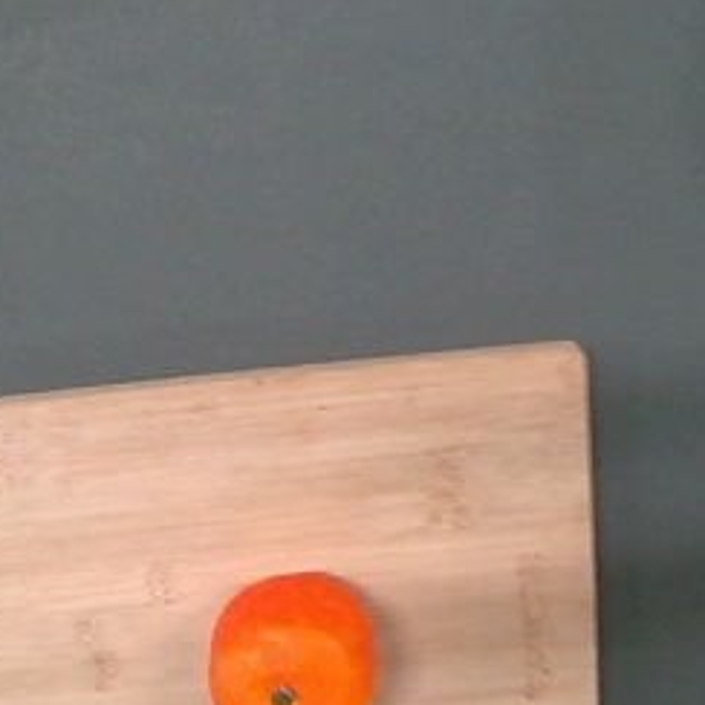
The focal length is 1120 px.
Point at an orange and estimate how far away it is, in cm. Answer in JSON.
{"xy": [296, 639], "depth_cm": 42.3}
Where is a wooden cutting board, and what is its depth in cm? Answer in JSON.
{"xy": [24, 561], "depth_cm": 46.9}
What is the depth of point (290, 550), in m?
0.466
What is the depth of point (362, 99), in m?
0.420
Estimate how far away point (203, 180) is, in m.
0.429
